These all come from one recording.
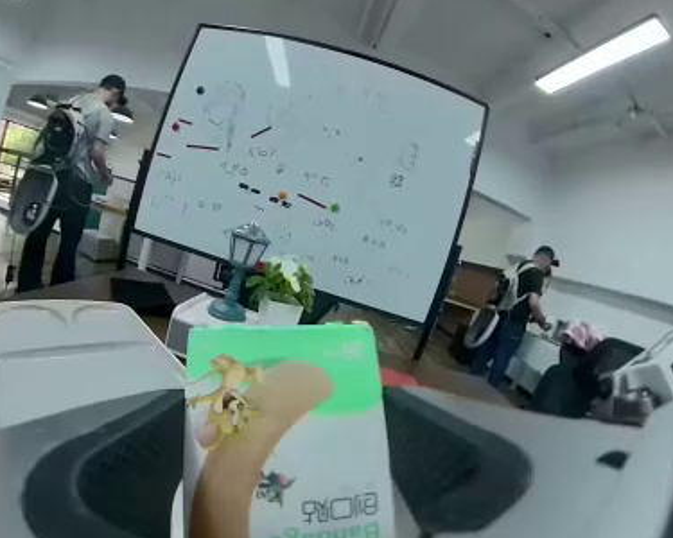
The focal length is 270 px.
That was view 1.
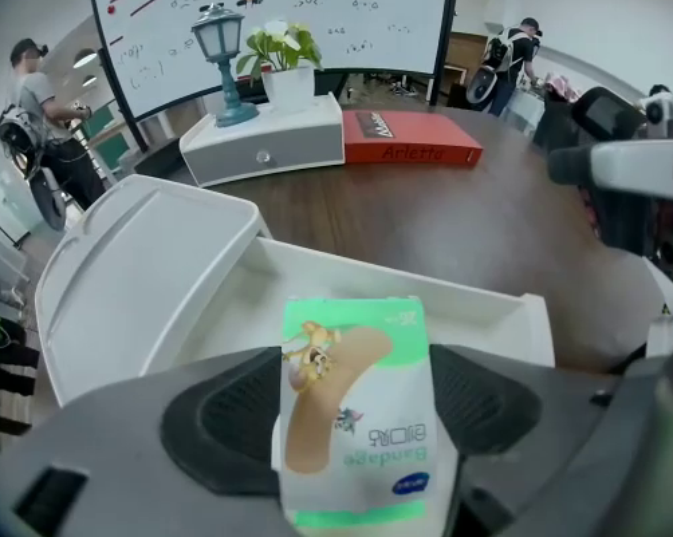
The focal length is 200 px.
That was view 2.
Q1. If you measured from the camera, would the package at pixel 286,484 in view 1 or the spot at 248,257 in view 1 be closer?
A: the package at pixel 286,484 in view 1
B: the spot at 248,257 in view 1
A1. A: the package at pixel 286,484 in view 1

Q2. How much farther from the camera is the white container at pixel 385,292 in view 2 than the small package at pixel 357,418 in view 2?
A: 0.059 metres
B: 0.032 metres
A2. A: 0.059 metres

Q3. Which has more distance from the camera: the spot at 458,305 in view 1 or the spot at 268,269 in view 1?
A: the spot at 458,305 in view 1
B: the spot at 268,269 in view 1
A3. A: the spot at 458,305 in view 1

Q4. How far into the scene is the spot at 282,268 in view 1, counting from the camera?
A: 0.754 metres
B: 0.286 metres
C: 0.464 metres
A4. C: 0.464 metres

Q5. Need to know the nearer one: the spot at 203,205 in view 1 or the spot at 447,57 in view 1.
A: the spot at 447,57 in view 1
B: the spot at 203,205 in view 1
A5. B: the spot at 203,205 in view 1

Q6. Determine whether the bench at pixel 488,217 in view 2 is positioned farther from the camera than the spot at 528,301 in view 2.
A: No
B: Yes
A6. B: Yes

